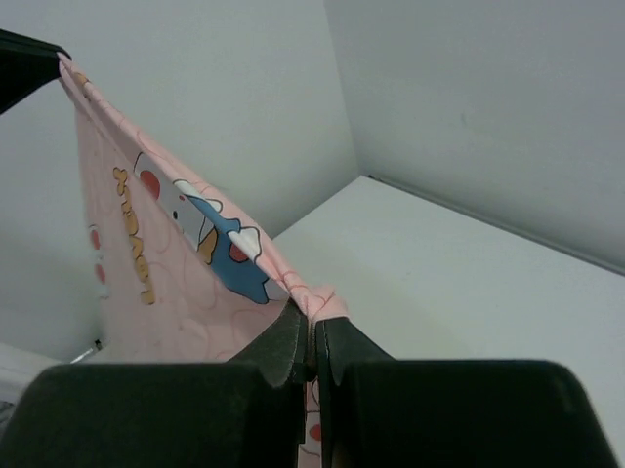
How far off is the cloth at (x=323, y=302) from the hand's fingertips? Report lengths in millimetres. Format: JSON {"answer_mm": 26}
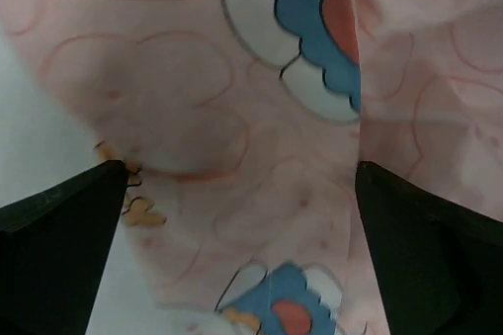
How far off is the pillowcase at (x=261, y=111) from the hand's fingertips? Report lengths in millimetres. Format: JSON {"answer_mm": 25}
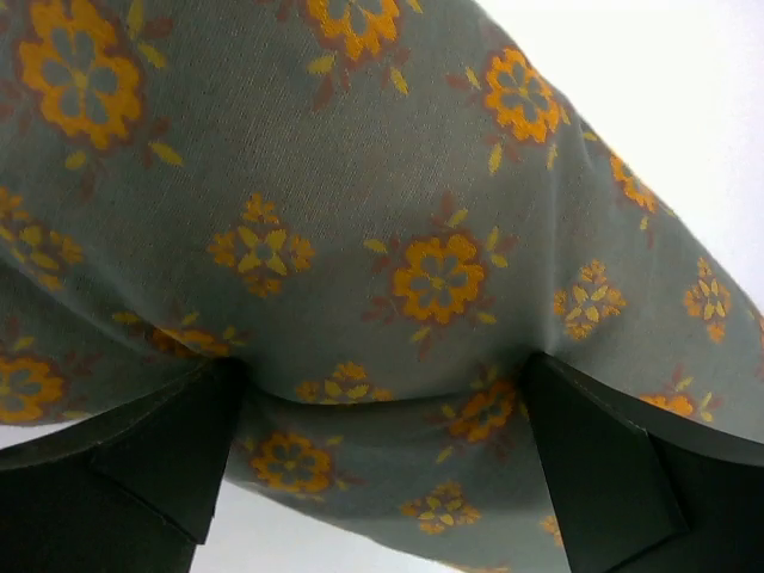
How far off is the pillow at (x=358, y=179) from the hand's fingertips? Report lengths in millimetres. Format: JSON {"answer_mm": 64}
